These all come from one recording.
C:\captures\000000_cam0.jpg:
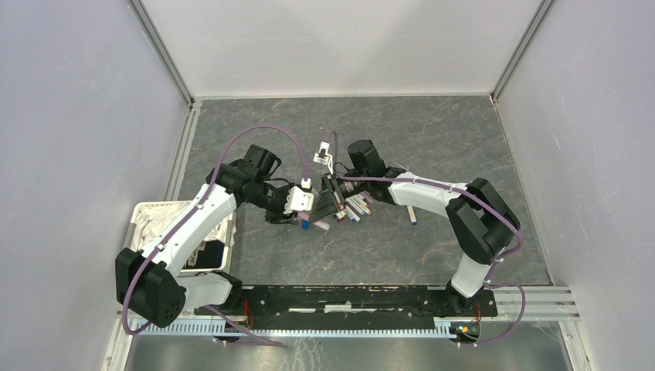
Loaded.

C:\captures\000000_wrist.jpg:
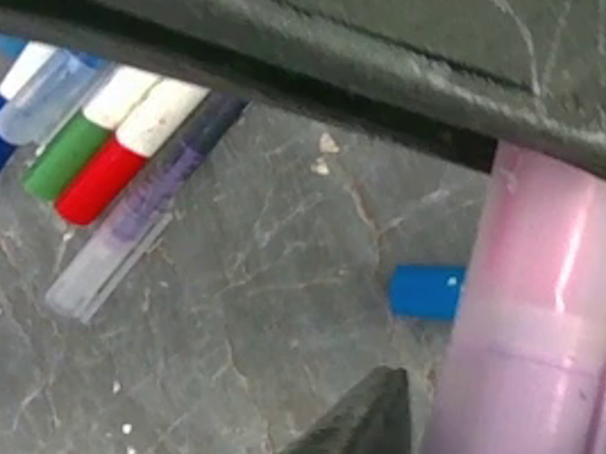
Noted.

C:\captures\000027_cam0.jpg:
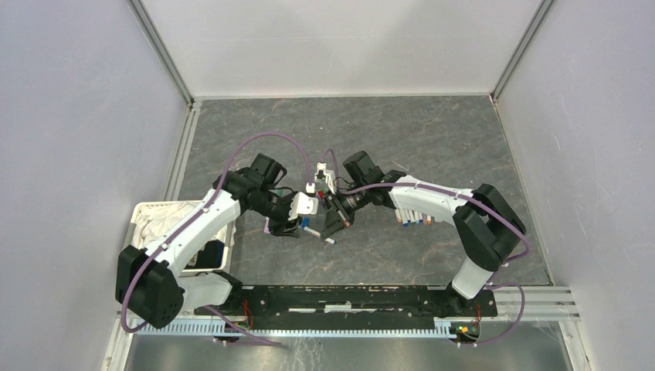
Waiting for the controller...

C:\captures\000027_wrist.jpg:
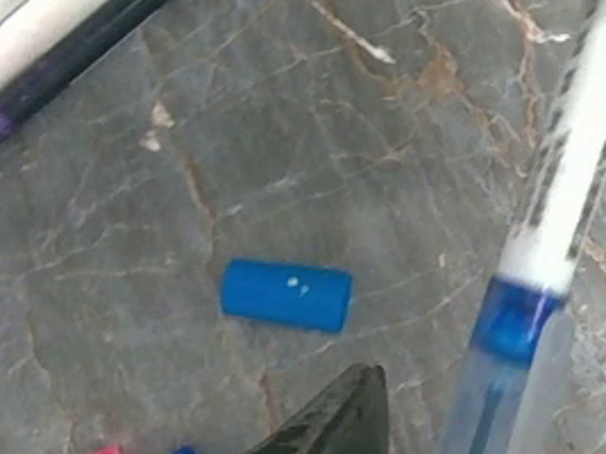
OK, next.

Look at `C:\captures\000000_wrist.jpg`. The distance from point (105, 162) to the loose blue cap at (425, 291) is 103 mm.
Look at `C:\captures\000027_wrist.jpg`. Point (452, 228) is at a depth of 260 mm.
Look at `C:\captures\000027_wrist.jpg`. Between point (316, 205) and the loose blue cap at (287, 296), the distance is 27 mm.
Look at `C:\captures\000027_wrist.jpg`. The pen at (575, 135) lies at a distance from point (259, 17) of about 145 mm.
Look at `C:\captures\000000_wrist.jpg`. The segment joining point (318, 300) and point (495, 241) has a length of 190 mm.
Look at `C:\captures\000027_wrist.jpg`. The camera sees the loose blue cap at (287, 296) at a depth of 256 mm.
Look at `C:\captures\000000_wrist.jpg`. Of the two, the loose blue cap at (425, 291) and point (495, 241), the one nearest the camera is point (495, 241).
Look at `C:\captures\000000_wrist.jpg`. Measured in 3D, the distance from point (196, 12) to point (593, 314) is 53 mm.
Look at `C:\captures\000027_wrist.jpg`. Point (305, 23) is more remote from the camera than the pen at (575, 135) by 129 mm.
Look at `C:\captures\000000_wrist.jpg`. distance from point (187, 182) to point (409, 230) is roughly 70 mm
